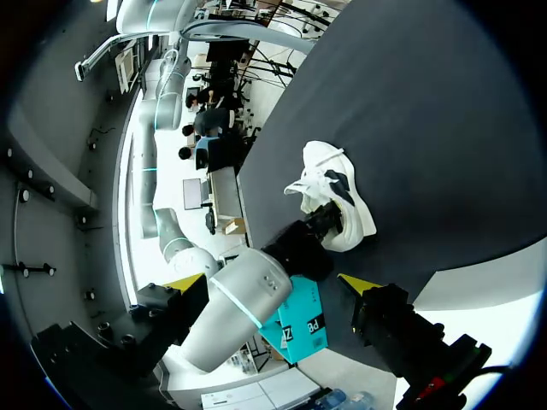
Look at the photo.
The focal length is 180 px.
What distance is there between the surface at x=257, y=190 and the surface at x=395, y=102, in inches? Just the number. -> 30.4
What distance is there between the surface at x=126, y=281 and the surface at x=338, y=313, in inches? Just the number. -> 128.3
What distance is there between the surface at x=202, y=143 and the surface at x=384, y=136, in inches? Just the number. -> 99.3
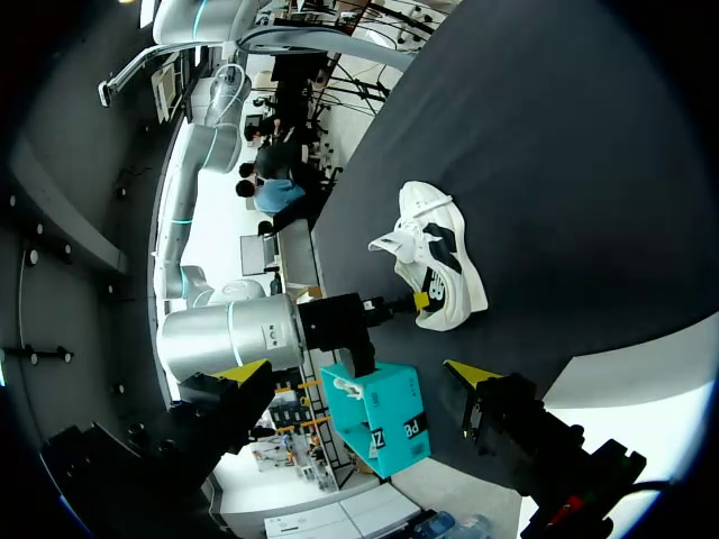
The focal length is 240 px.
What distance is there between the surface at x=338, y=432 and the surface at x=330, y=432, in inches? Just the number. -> 115.9
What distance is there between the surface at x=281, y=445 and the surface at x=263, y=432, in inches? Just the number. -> 38.2
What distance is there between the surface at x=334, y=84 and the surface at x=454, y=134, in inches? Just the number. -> 131.1
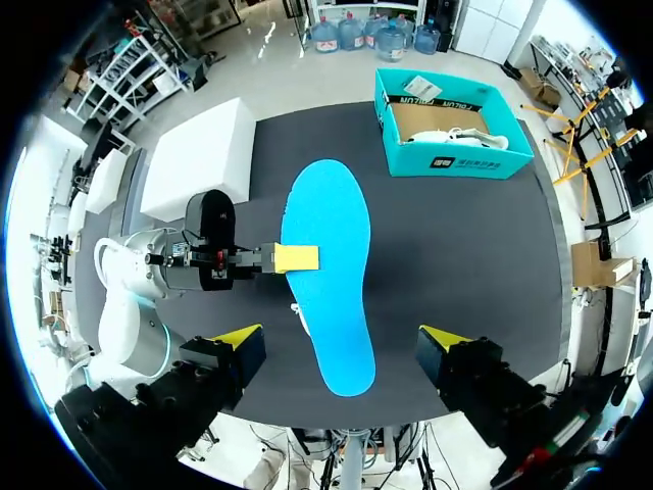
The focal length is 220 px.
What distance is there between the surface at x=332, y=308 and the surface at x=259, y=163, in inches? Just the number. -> 21.6
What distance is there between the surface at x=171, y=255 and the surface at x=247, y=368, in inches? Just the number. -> 7.3
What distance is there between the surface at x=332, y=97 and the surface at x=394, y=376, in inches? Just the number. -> 35.7
